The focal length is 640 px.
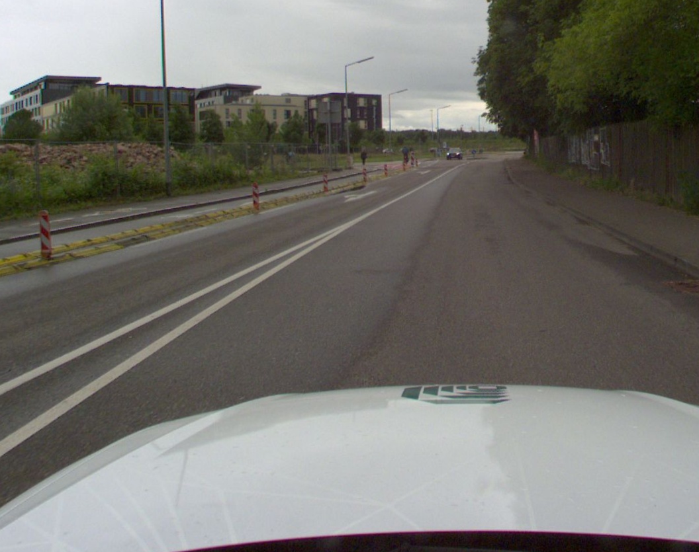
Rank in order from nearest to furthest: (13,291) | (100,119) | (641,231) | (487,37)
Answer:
(13,291)
(641,231)
(487,37)
(100,119)

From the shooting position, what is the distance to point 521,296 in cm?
681

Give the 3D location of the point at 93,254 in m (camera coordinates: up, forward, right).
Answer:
(0.42, 11.07, -3.95)

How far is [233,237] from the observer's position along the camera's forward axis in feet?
41.2

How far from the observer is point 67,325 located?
641 centimetres

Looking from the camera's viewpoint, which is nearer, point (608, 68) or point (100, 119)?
point (608, 68)

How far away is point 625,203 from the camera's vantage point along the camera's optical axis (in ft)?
48.3

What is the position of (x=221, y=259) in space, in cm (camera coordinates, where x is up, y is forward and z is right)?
(28, 977, -177)

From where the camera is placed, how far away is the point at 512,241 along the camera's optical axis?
1068cm

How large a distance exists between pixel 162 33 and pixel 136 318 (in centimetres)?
1940

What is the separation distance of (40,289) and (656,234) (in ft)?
28.7

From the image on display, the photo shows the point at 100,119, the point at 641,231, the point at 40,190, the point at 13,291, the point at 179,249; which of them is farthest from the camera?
the point at 100,119

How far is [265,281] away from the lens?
8067 millimetres

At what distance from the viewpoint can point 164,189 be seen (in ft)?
81.2

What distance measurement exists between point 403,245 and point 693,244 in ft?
14.7

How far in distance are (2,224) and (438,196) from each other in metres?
12.0

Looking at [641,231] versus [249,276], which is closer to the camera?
[249,276]

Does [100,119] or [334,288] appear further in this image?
[100,119]

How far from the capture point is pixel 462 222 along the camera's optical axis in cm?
1361

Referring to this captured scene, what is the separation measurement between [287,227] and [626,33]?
25.1 ft

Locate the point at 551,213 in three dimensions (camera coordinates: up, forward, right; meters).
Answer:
(1.40, 14.78, 4.84)

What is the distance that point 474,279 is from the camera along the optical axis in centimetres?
771

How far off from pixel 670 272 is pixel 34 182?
1662cm
